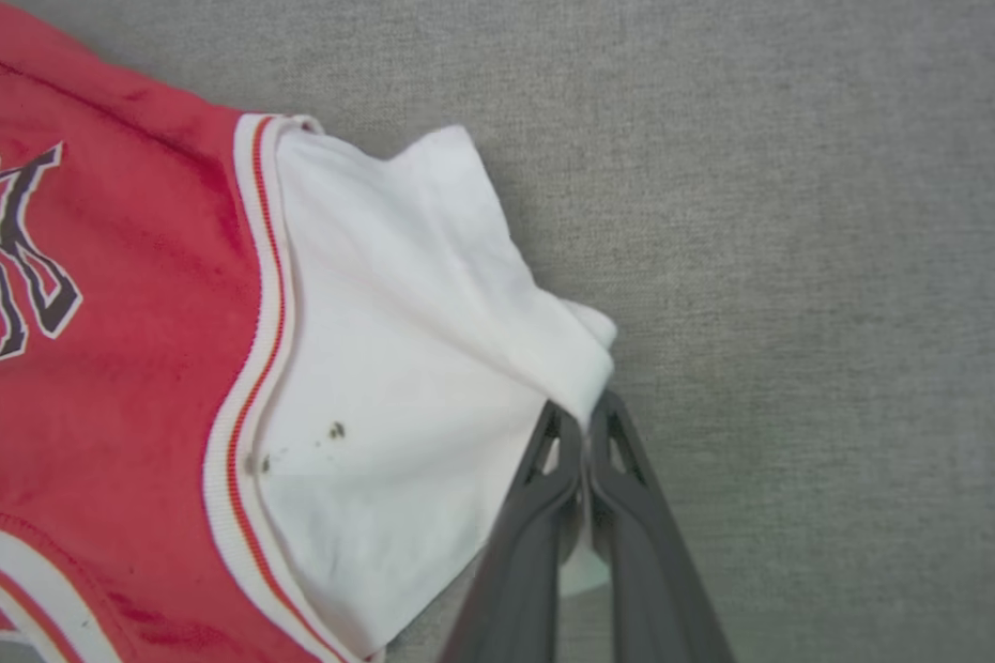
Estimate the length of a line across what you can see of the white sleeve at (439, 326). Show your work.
Real size ≈ 13.2 cm
Opposite edges: (420, 610), (454, 127)
Size in pixels = √((454 − 420)² + (610 − 127)²) = 484 px
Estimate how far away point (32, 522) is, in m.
0.15
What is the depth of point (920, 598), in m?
0.13
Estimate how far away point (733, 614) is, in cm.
13.8
